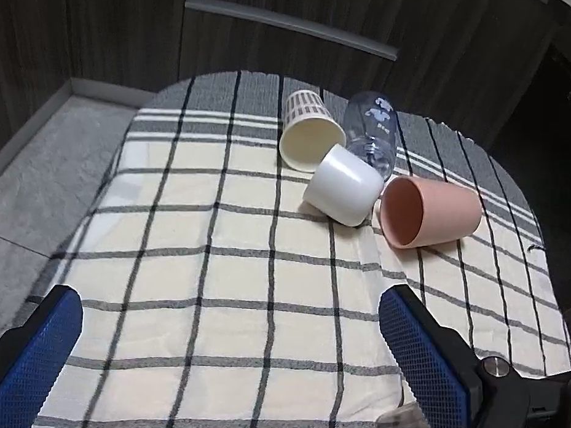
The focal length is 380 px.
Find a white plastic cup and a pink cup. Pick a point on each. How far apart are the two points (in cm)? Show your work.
White plastic cup: at (311, 131), depth ≈ 40.6 cm
Pink cup: at (420, 211), depth ≈ 35.3 cm
Offset across the image ≈ 13.7 cm
Depth offset = 40.6 − 35.3 = 5.3 cm
Straight-line distance = √(offset across the image² + depth offset²) = √(13.7² + 5.3²) = 14.7 cm
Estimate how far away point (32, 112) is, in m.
1.038
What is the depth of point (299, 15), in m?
0.915
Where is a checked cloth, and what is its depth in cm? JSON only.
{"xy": [205, 425], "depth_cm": 23.0}
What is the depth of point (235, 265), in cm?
33.3
